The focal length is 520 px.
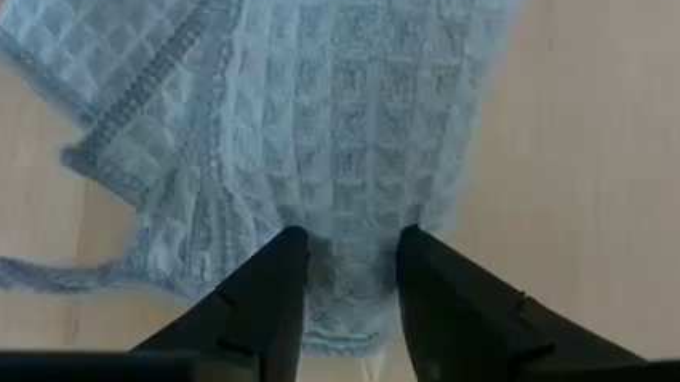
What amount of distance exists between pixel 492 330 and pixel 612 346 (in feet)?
0.044

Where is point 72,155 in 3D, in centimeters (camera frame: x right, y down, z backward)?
(-7.1, -0.9, -13.2)

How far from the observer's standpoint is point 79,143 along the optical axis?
0.130 meters

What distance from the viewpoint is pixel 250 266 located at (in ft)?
0.273

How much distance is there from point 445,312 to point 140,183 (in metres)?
0.085

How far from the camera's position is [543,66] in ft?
0.452

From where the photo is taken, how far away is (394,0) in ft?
0.299

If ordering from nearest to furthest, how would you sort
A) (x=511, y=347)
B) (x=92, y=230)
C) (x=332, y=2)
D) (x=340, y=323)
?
(x=511, y=347)
(x=332, y=2)
(x=340, y=323)
(x=92, y=230)

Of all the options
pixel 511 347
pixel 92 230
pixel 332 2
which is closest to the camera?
pixel 511 347

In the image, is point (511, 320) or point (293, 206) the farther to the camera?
point (293, 206)

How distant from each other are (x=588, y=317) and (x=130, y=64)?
0.131 meters

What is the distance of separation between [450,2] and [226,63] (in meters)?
0.051

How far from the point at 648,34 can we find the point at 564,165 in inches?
1.65

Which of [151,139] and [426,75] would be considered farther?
[151,139]

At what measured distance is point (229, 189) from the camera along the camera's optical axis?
0.379ft

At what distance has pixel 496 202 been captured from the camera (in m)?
0.136

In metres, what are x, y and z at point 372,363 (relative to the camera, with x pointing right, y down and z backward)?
(0.008, 0.043, -0.133)

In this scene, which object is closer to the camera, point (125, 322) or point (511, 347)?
point (511, 347)

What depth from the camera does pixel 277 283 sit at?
3.05 inches

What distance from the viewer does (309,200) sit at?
0.341 feet

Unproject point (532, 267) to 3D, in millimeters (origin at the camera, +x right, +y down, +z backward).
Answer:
(48, 19, -135)

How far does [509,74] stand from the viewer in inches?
5.42

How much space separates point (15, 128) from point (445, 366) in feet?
0.415
